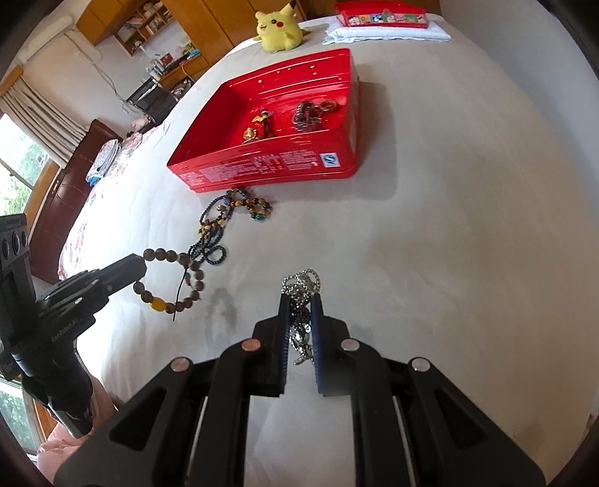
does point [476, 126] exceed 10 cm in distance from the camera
yes

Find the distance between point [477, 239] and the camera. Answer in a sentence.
Point [477, 239] sits about 16.4 cm away.

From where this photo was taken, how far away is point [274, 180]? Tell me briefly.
Somewhere near 26.1 cm.

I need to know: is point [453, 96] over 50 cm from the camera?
no

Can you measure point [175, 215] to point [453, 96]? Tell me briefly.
About 47.4 cm.

